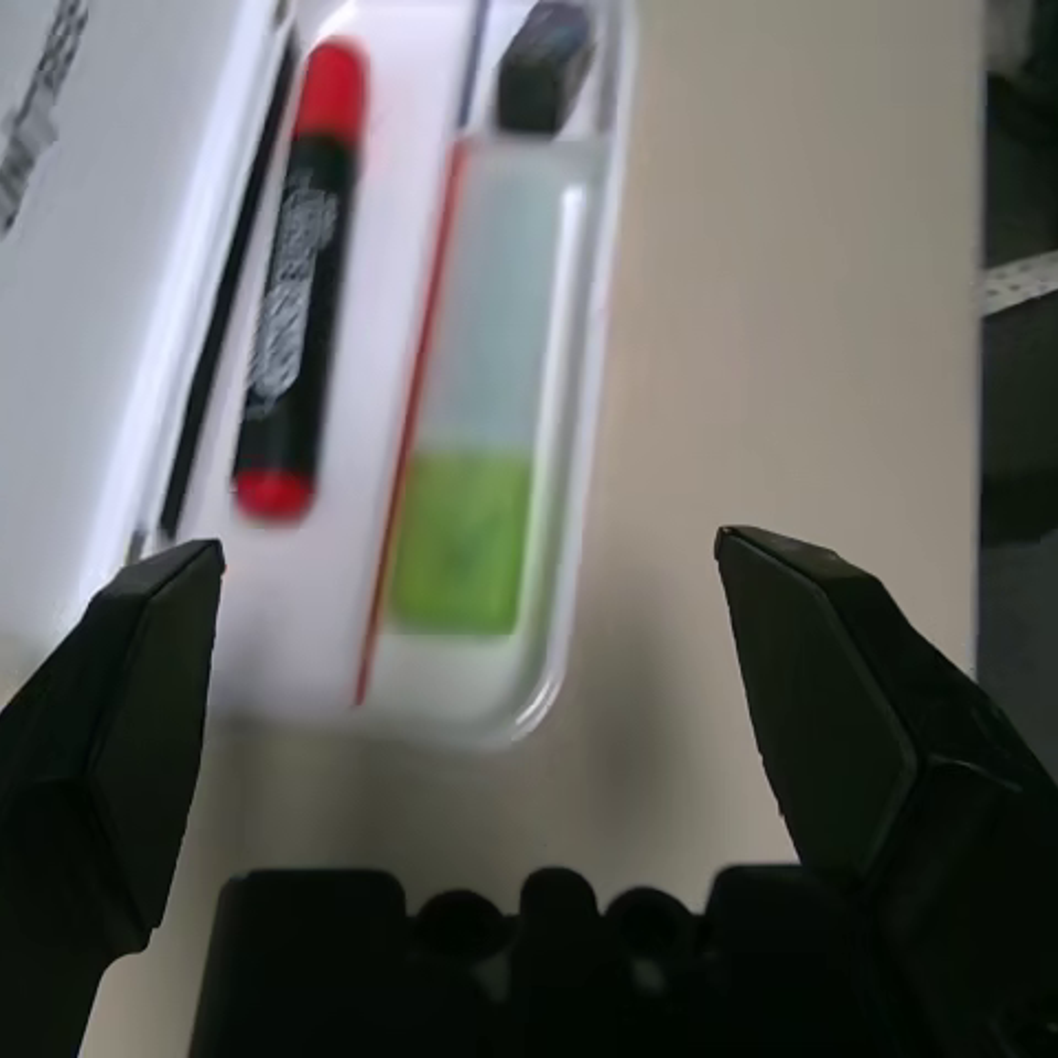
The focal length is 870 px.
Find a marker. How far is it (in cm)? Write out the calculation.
Position in the image: (285, 406)
Endpoints: (269, 274), (341, 285)
Size in pixels = √((341 − 269)² + (285 − 274)²) = 73 px
Real size ≈ 1.6 cm
Depth = focal length × real size ÷ size in pixels = 870 × 1.6 ÷ 73 = 19.1 cm
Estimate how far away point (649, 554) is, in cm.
17.6
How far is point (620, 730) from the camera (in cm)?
16.5
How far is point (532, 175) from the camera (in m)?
0.202
